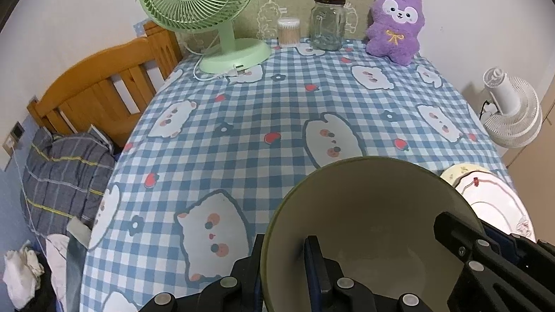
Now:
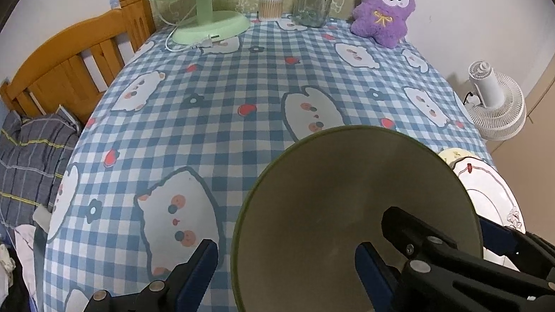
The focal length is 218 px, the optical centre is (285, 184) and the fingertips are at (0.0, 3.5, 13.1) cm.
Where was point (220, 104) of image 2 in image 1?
[248, 133]
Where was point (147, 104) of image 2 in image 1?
[181, 132]
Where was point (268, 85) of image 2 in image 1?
[290, 113]
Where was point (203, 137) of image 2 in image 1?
[234, 163]
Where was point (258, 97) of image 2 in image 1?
[282, 125]
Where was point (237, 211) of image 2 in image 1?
[264, 228]
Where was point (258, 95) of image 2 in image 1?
[282, 123]
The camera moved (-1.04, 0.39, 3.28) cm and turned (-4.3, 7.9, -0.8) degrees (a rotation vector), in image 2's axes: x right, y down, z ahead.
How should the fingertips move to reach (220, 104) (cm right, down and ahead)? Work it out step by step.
In image 1: (248, 133)
Lens distortion: small
Corrected for the turn = (248, 133) rotated by (4.3, -7.9, 0.8) degrees = (216, 113)
Disparity in y = 113 - 104 = 9 px, too small to triangulate
Depth: about 24.9 cm
Right of the camera: about -8.1 cm
Down from the camera: about -10.0 cm
Offset = (right, down, depth) - fingertips = (-8.1, -10.0, 24.9) - (0.0, 3.5, 13.1) = (-8.1, -13.5, 11.8) cm
Would closing now pinch that exact spot? no
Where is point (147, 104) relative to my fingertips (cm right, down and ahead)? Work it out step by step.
In image 1: (181, 132)
Lens distortion: too large to triangulate
Depth: about 24.3 cm
Right of the camera: about -19.3 cm
Down from the camera: about -11.2 cm
Offset = (right, down, depth) - fingertips = (-19.3, -11.2, 24.3) - (0.0, 3.5, 13.1) = (-19.3, -14.7, 11.2) cm
Would closing now pinch that exact spot? no
